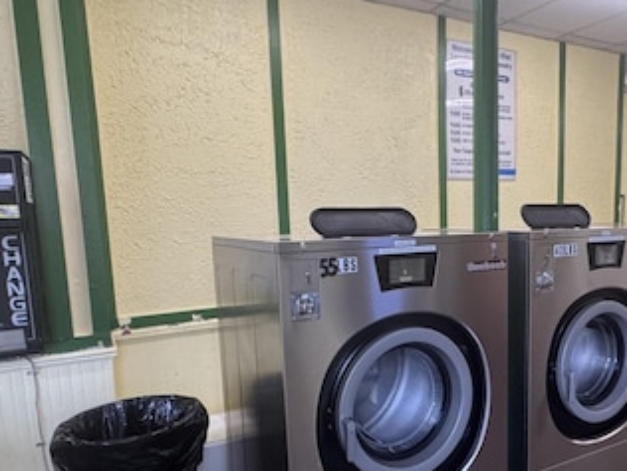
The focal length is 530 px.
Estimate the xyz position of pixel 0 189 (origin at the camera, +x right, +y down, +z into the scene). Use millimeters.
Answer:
(-1168, -155, 2368)

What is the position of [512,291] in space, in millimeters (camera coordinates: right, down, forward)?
(838, 231, 2083)

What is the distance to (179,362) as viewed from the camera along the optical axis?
2992 mm

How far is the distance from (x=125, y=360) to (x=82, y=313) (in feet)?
1.29

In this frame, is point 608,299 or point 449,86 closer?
point 608,299

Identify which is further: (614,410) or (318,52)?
(318,52)

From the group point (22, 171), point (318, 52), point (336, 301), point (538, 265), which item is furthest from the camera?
point (318, 52)

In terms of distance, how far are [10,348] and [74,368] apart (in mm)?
253

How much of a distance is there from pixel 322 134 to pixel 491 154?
4.12 ft

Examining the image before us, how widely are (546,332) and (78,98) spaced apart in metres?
2.26

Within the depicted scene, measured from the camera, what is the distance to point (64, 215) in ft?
8.62

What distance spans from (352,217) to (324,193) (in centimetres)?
152

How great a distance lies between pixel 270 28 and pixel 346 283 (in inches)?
80.7

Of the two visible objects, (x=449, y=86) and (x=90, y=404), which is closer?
(x=90, y=404)

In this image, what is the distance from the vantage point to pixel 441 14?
12.0 ft

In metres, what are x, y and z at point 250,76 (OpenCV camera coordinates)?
(-0.30, -0.86, 3.18)

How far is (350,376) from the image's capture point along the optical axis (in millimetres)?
1674

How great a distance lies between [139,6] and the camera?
2993mm

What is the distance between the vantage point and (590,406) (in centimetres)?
218

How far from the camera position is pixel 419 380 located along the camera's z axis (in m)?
2.00

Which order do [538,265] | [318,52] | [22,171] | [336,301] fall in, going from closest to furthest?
[336,301], [538,265], [22,171], [318,52]

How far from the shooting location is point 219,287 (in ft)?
8.23

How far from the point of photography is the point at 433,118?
3647 mm
